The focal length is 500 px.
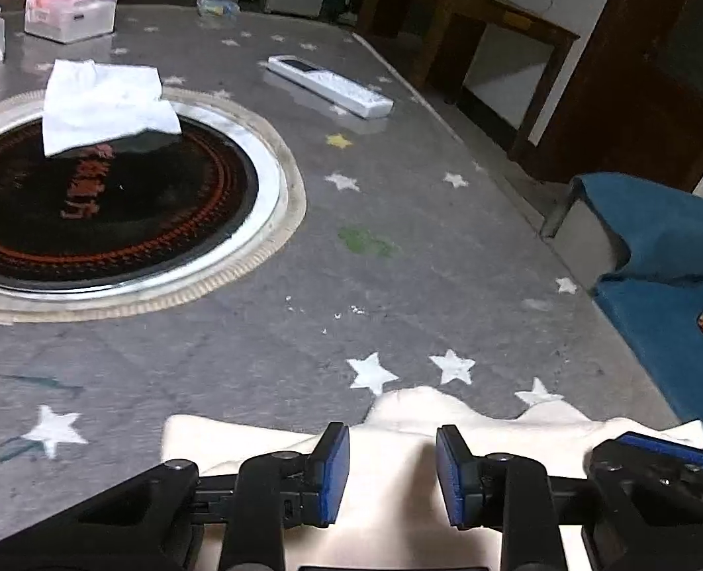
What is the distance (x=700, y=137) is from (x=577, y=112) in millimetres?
657

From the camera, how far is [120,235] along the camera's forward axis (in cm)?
26.4

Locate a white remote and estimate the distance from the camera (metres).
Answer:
(328, 86), 0.491 metres

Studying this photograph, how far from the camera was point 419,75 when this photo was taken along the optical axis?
197.9 cm

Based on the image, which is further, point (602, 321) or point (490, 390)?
point (602, 321)

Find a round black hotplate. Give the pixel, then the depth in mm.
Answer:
(93, 200), 282 mm

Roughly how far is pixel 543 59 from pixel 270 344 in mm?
2534

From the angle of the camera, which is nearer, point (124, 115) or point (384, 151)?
point (124, 115)

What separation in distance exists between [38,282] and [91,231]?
0.168ft

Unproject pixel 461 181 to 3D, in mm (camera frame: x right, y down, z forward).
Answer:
(97, -93, 425)

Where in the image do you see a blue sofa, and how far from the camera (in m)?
(665, 325), 0.953 m

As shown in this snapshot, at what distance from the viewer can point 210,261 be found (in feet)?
0.865

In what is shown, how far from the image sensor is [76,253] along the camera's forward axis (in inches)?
9.58

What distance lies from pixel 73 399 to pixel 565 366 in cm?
26.0

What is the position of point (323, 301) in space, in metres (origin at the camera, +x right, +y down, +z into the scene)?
(-0.015, 0.008, 0.260)

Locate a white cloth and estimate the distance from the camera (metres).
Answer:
(104, 105), 0.370 metres

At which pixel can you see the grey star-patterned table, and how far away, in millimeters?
[405, 274], 296 millimeters

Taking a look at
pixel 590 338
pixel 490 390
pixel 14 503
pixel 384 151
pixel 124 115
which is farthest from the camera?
pixel 384 151

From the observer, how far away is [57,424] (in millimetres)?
165

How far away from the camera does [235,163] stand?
0.354 m

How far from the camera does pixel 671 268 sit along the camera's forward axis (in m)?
1.026

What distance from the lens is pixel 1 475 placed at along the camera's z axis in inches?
5.53

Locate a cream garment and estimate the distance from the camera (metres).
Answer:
[391, 485], 0.153 metres
